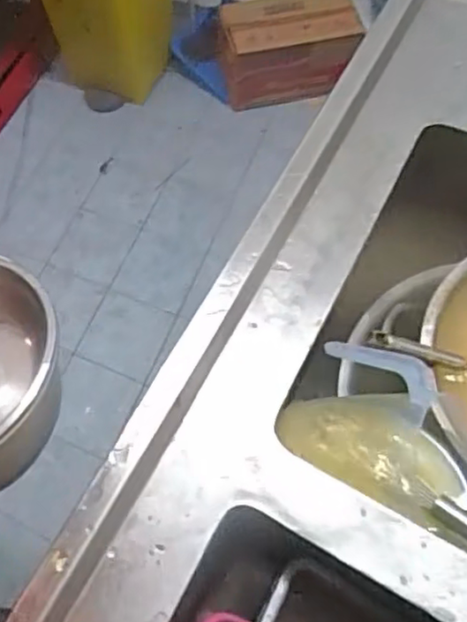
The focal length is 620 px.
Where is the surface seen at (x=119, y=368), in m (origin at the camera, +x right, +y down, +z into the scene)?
(-0.294, 0.140, 1.554)

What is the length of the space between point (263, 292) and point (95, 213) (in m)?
1.162

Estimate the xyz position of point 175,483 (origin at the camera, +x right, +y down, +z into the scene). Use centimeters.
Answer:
(-6.1, 16.5, 62.0)

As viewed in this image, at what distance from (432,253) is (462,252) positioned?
34mm

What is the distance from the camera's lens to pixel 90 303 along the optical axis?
63.72 inches

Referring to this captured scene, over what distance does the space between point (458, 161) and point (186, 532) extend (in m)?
0.548

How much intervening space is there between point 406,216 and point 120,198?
3.708ft

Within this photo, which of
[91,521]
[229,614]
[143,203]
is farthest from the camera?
[143,203]

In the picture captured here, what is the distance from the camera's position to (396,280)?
865 mm

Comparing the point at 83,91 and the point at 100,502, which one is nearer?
the point at 100,502

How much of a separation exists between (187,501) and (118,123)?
1.562 metres

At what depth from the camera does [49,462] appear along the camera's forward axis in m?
1.452

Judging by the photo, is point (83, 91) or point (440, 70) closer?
point (440, 70)

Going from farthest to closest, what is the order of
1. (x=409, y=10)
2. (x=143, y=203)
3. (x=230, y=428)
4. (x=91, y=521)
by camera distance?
(x=143, y=203) → (x=409, y=10) → (x=230, y=428) → (x=91, y=521)

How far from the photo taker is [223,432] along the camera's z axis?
64.4 centimetres

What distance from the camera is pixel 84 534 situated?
1.883 ft

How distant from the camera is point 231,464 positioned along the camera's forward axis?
0.630 meters

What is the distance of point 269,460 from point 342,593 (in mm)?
231

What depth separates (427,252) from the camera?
2.791 feet

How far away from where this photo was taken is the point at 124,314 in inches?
62.17

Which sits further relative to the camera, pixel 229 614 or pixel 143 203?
pixel 143 203

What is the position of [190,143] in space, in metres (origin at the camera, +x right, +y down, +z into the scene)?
(-0.140, -0.532, 1.896)

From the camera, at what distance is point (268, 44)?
179.4 cm
